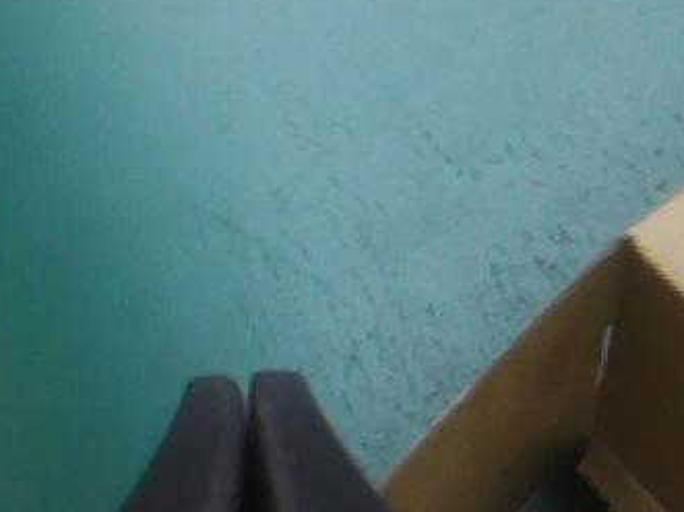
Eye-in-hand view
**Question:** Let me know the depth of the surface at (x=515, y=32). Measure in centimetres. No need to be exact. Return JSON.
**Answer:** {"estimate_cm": 49}

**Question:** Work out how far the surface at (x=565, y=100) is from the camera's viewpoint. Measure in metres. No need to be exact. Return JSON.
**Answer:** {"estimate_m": 0.47}

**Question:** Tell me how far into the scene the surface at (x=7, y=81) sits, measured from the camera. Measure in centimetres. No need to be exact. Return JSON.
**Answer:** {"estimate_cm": 49}

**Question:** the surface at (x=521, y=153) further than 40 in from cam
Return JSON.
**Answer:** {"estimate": false}

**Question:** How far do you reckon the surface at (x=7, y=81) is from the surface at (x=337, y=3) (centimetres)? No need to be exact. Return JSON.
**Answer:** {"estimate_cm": 17}

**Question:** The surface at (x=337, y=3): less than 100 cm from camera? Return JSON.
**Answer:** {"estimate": true}

